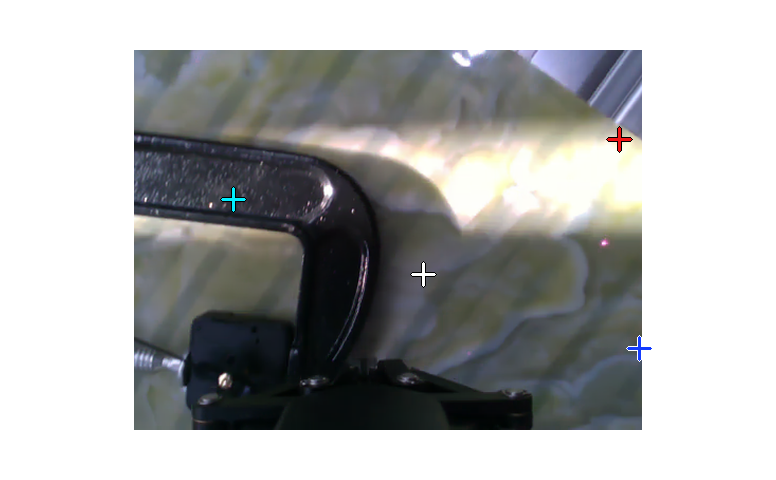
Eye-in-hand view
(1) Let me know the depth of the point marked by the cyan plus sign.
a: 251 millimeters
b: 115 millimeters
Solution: a
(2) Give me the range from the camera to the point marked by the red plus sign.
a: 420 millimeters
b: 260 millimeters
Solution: b
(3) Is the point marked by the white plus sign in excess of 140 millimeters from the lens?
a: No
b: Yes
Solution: b
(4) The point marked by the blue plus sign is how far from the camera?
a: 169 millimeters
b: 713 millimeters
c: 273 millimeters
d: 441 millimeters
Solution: c
